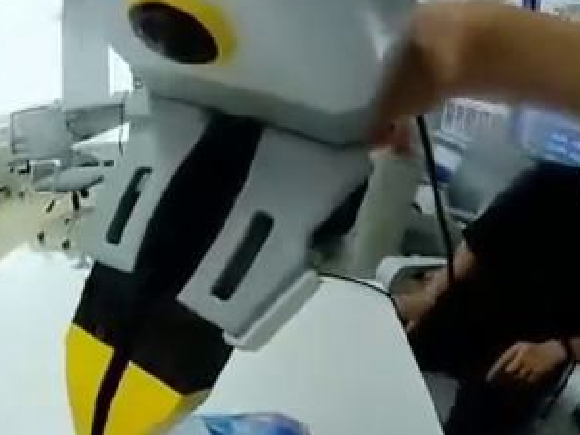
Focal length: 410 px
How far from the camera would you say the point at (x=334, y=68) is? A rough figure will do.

3 inches

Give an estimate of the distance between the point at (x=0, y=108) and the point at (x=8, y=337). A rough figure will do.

171 inches

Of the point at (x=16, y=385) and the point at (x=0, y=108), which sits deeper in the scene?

The point at (x=0, y=108)

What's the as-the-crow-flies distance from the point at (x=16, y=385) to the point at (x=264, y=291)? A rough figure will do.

17 inches

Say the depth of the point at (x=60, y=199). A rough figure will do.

123 inches

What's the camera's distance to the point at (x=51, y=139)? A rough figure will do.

113 inches

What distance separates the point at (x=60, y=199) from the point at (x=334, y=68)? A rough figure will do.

142 inches

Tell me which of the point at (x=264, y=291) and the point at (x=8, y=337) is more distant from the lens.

The point at (x=8, y=337)

